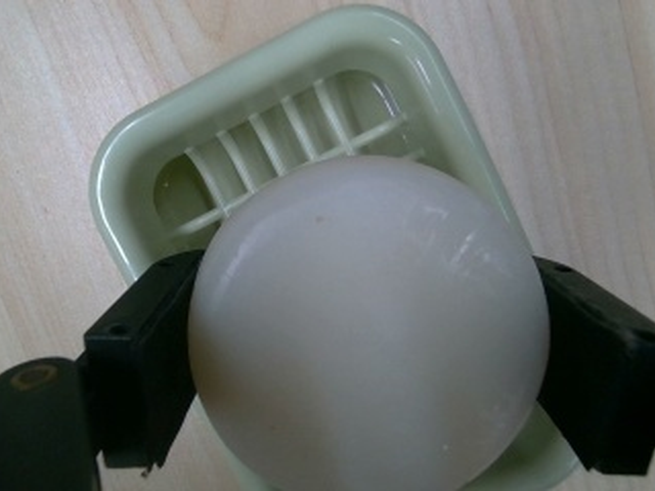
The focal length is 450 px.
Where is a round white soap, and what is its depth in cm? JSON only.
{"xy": [369, 311], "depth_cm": 7.1}
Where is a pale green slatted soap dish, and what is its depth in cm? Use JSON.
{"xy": [340, 91], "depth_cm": 11.6}
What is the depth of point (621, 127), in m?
0.128
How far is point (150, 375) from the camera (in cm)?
6.8
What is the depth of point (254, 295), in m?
0.073
